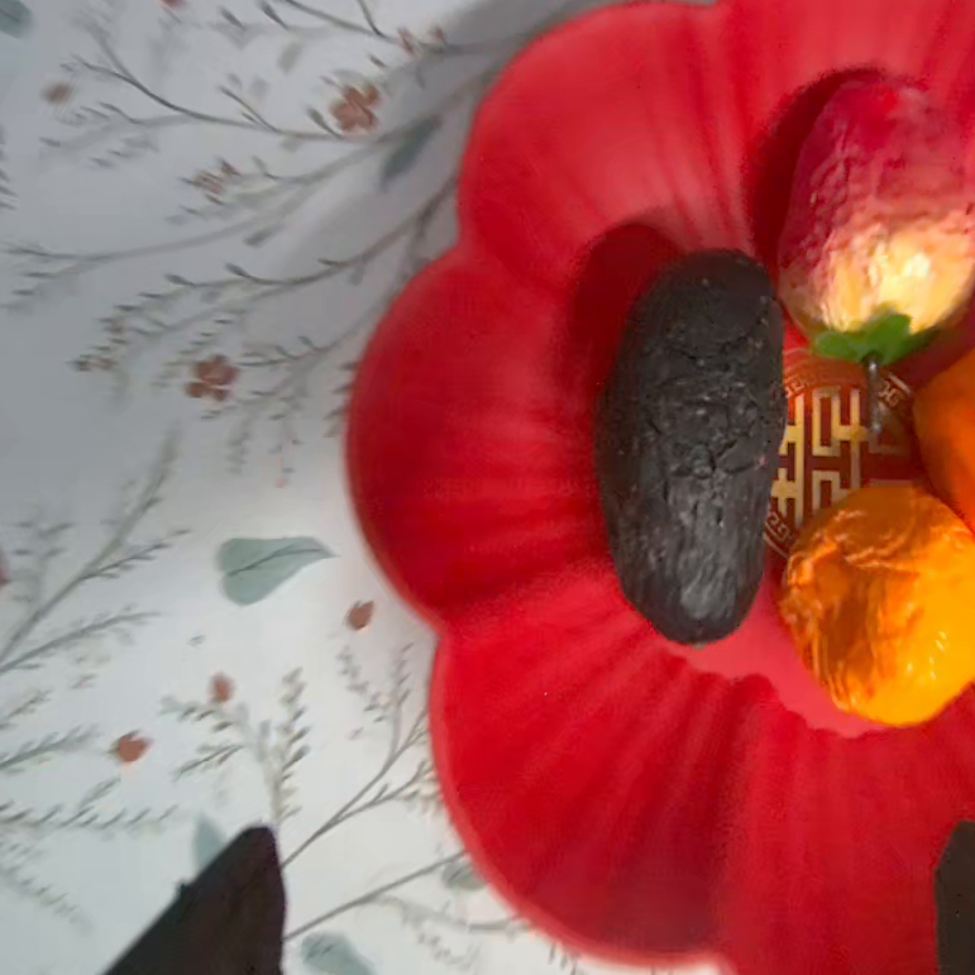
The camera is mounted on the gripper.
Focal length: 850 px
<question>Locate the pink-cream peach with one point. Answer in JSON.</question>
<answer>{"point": [875, 214]}</answer>
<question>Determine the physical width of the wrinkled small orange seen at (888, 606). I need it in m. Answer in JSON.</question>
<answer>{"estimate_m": 0.05}</answer>
